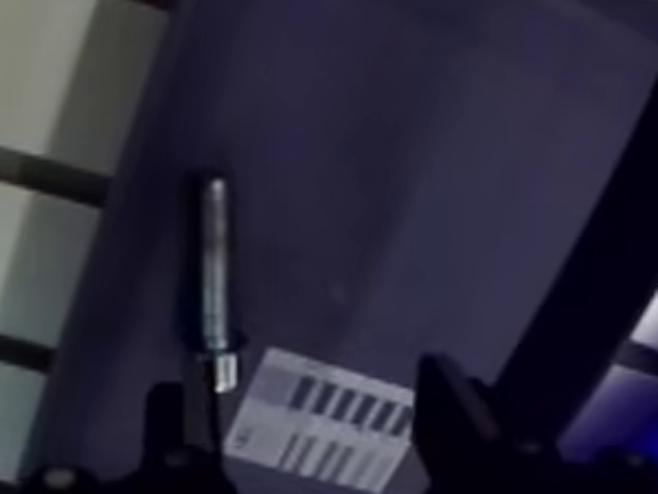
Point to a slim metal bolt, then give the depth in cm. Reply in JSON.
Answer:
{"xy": [213, 268], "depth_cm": 18.7}

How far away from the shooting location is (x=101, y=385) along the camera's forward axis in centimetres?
20.5

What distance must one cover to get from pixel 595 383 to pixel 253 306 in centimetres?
8.8

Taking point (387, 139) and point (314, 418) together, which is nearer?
point (387, 139)

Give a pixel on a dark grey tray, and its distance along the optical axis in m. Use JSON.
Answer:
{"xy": [409, 170], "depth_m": 0.196}

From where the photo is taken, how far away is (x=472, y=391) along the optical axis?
0.533 ft

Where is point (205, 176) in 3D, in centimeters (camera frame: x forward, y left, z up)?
(18.2, 2.7, 1.5)

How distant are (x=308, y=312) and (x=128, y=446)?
6.1 cm

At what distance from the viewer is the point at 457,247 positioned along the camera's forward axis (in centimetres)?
20.6

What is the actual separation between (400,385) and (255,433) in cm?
4.1

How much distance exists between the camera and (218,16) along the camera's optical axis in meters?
0.172

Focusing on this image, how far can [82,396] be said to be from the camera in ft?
0.674

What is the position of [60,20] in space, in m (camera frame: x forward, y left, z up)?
(0.174, 0.057, 0.051)

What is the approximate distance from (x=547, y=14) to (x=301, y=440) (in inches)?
4.97

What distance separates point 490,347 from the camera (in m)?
0.220

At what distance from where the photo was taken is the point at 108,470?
218 millimetres

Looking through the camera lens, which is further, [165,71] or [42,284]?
[42,284]

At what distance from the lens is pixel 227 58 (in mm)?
177

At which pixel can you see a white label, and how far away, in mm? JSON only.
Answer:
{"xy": [327, 411], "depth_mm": 221}

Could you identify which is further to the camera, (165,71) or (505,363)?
(505,363)
